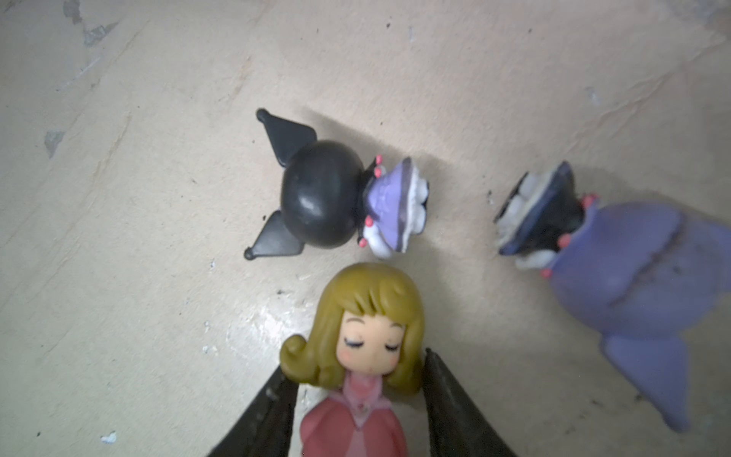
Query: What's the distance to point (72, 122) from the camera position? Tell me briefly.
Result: 6.4 inches from the camera.
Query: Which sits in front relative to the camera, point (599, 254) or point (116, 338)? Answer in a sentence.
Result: Point (599, 254) is closer to the camera.
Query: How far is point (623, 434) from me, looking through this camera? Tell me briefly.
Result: Around 3.3 inches.
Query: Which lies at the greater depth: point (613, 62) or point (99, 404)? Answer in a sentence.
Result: Point (99, 404) is further away.
